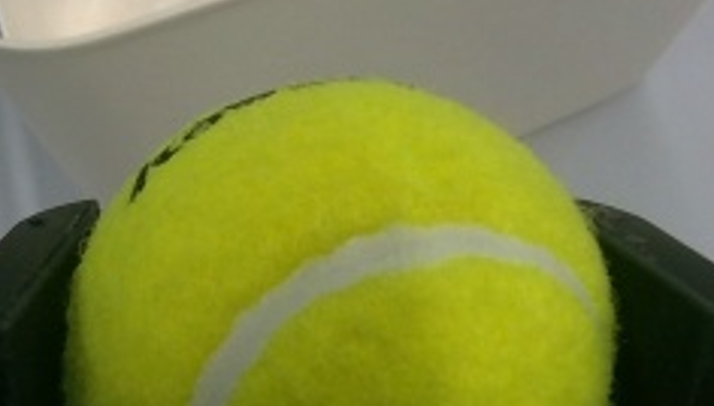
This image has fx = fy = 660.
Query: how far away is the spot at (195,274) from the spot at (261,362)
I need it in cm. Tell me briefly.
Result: It's about 1.1 cm.
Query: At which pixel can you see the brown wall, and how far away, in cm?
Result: There isn't a brown wall in this view.
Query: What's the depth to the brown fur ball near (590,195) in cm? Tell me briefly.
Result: I don't see the brown fur ball anywhere in the frame.
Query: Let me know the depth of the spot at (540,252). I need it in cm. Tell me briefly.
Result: It's roughly 7.2 cm from the lens.
